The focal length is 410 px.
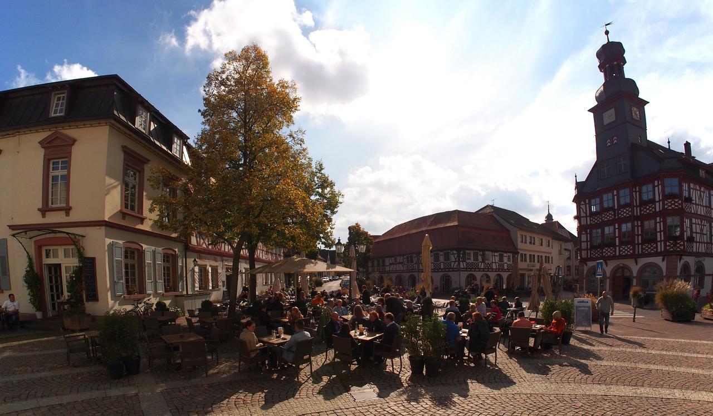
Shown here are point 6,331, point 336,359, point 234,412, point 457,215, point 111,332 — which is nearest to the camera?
point 234,412

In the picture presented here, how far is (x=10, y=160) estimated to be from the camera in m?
17.0

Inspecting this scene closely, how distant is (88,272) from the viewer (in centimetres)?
1545

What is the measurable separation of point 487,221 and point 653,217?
67.7 ft

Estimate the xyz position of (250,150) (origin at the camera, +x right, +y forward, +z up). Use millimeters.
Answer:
(-4430, 17078, 2395)

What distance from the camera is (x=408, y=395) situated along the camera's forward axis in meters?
7.92

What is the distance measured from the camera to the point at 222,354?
11.2 m

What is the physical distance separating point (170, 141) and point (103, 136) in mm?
5112

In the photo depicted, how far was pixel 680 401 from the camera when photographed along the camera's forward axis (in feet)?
24.5

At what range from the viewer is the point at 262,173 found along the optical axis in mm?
15633

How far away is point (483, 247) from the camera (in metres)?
47.9

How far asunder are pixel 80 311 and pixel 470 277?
129ft

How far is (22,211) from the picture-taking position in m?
16.5

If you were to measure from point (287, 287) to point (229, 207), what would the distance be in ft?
96.6

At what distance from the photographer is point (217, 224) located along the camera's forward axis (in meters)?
16.1

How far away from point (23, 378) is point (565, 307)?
1462 cm

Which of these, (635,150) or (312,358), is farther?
(635,150)

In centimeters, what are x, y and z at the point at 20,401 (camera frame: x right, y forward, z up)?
(-607, 738, -350)

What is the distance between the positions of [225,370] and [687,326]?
18334 millimetres

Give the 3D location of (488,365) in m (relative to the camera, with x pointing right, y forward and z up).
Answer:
(3.28, 10.13, -3.90)

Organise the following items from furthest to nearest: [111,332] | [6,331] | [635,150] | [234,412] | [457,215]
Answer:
[457,215] > [635,150] > [6,331] > [111,332] > [234,412]

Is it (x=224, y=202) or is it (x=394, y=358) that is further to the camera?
(x=224, y=202)

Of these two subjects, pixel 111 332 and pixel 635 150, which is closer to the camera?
pixel 111 332
